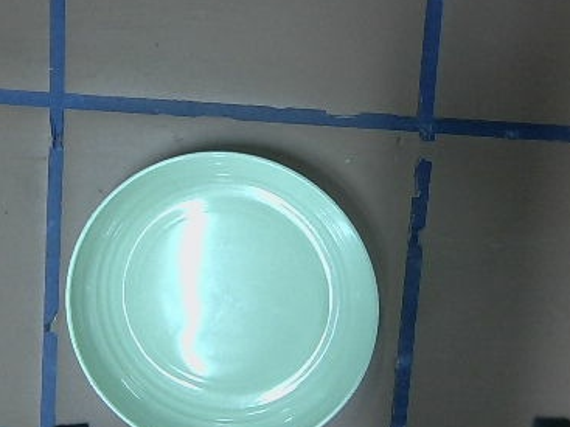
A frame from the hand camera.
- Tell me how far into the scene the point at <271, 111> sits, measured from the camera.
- Approx. 462 millimetres
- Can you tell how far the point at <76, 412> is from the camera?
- Approx. 509 millimetres
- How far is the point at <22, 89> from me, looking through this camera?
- Approx. 467 millimetres
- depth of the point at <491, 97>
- Approx. 454 millimetres
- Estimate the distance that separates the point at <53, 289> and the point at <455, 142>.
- Approx. 287 millimetres
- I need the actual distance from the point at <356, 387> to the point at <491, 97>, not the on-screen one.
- Approx. 204 millimetres
